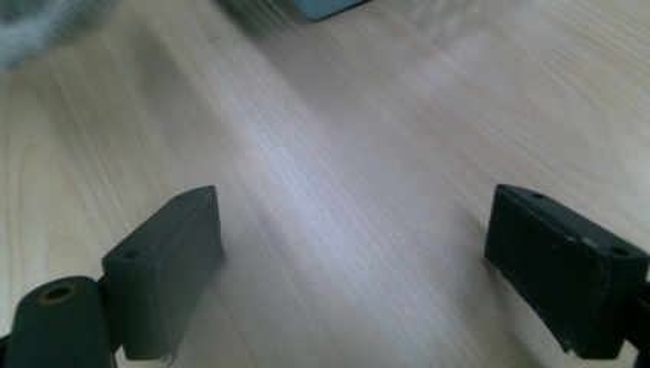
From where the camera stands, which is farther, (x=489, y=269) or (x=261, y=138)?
(x=261, y=138)

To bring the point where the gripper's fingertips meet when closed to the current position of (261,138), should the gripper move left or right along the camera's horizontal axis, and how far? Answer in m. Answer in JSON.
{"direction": "left", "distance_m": 0.032}

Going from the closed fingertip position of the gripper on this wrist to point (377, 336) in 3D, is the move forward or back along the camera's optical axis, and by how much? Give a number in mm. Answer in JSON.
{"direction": "back", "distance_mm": 22}

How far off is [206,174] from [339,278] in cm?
5.8

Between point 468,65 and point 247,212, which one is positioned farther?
point 468,65

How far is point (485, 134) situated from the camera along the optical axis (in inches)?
4.78

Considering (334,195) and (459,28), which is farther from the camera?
(459,28)

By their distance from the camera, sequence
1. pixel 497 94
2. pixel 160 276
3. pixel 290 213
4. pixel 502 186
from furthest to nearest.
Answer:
pixel 497 94 > pixel 290 213 > pixel 502 186 > pixel 160 276

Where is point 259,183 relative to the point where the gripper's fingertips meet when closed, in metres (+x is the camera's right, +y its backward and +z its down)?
(-0.031, -0.002, -0.007)

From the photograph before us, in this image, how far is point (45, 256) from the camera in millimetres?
102

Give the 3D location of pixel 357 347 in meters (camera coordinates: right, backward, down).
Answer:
(0.009, -0.090, 0.044)

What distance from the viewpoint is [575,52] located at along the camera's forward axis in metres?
0.14

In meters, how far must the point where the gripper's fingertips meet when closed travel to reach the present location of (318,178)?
0.01

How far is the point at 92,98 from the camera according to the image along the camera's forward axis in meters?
0.13

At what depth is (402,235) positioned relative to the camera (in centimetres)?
10.4

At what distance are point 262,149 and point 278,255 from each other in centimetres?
4.0

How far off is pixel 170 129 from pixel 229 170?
3.1 cm

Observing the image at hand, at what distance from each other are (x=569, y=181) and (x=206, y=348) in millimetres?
125

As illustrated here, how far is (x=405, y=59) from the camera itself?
141 mm

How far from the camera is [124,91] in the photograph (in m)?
0.14

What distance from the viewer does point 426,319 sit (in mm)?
92

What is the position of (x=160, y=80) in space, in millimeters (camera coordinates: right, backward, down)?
(-68, -138, -43)

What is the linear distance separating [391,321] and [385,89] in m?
0.09

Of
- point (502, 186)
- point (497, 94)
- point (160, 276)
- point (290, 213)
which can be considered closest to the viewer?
point (160, 276)

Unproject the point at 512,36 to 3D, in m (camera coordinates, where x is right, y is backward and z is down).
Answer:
(0.083, -0.145, -0.065)

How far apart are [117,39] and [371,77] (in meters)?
0.12

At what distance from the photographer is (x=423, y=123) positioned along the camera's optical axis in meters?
0.12
